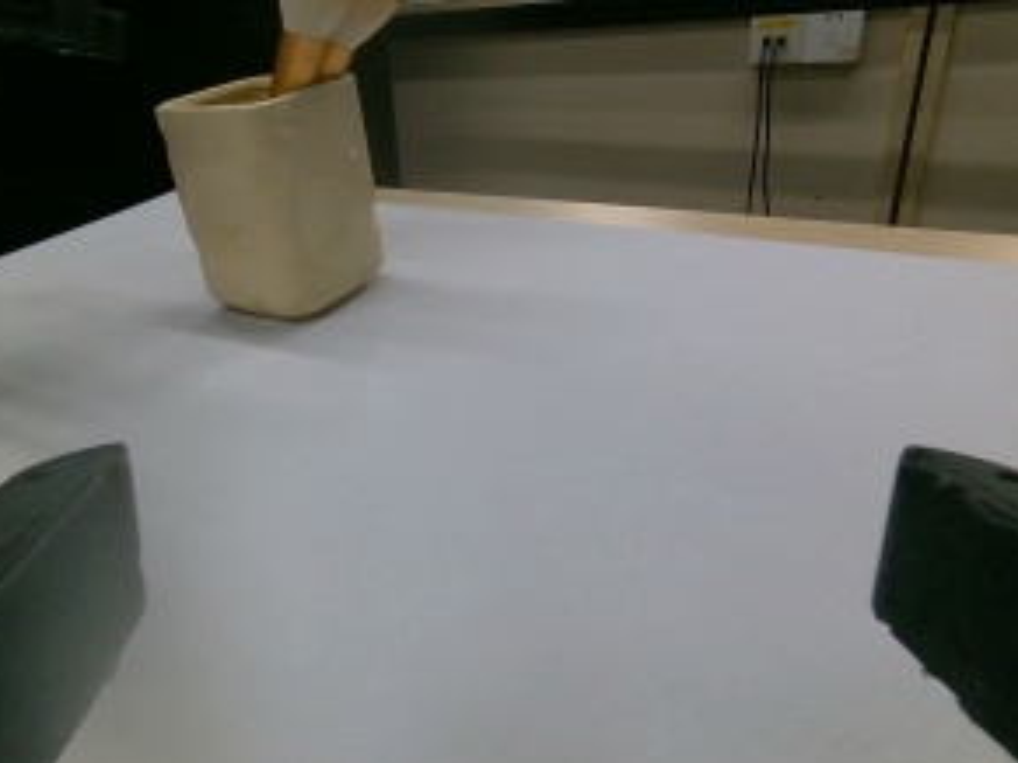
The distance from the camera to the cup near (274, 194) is 36 cm.
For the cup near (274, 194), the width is 10 cm.
